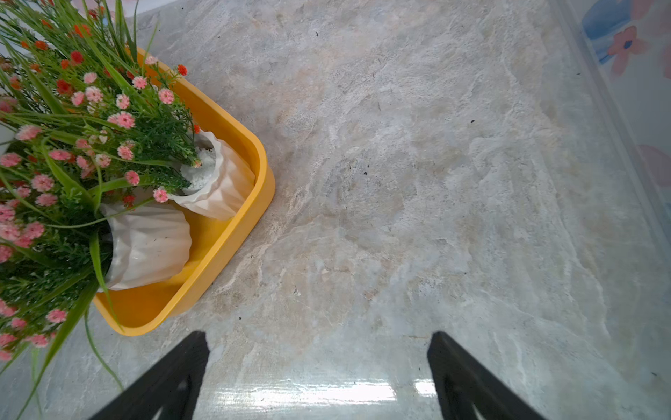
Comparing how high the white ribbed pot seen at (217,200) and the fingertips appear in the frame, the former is higher.
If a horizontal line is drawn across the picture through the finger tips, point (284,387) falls below it.
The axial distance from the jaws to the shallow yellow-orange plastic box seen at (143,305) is 16.3 centimetres.
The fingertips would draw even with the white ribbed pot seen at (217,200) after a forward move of 20.2 centimetres.
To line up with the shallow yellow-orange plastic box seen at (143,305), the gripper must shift left.
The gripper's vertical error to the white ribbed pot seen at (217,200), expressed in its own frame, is 3.2 centimetres down.
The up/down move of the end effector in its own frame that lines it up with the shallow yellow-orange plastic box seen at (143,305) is 15.7 centimetres down.
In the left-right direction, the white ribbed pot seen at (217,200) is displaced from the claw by 13.0 centimetres to the left.
